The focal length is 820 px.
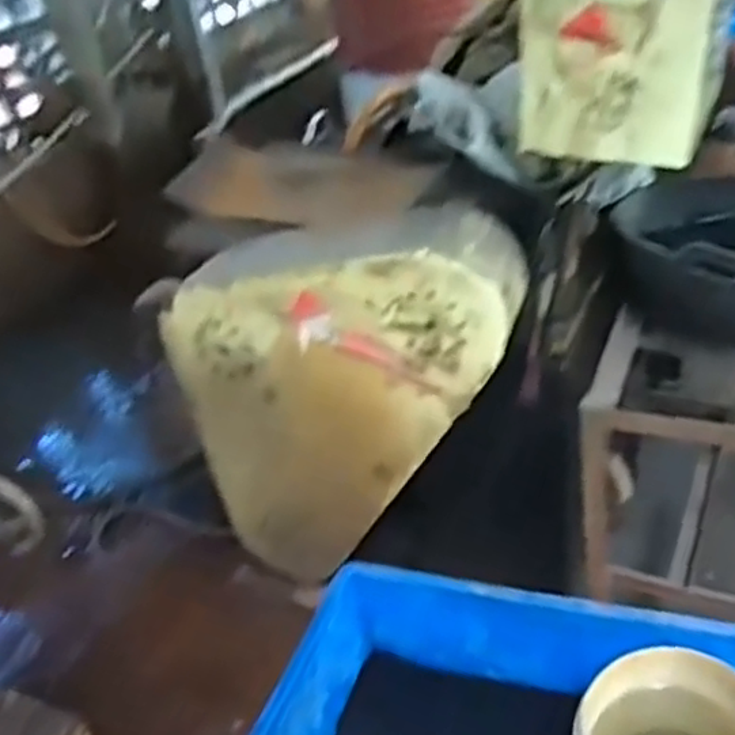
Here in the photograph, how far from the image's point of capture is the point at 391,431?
4.667 feet

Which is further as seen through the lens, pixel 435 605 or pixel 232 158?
pixel 232 158

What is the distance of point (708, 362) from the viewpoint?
6.057 feet

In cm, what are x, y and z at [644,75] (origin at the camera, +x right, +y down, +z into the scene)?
(31.1, -32.5, 91.1)

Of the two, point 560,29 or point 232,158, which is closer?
point 560,29

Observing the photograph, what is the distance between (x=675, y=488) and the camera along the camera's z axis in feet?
5.843

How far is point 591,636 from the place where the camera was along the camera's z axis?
74.9cm

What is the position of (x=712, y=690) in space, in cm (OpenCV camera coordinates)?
(30.8, 28.9, 68.3)

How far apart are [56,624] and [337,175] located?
121.5 centimetres

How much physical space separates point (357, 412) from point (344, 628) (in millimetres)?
610

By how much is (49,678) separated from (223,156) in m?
1.193

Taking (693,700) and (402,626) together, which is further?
(402,626)

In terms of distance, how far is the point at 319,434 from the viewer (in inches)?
57.45

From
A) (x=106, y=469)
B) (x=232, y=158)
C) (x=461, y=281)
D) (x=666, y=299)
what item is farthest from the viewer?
(x=106, y=469)

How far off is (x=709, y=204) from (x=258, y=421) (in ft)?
3.034

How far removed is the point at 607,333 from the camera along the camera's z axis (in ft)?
4.502

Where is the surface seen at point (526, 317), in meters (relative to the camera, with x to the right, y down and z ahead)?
(0.251, -0.078, 1.271)

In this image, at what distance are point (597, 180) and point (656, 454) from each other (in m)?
0.848

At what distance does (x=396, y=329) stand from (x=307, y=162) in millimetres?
518

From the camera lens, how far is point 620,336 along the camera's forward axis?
1.374 m

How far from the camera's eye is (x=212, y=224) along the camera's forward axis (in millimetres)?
1587

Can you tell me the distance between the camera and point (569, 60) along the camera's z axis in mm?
940

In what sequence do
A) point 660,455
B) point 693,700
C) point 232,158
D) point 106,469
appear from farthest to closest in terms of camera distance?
point 106,469 > point 660,455 > point 232,158 > point 693,700
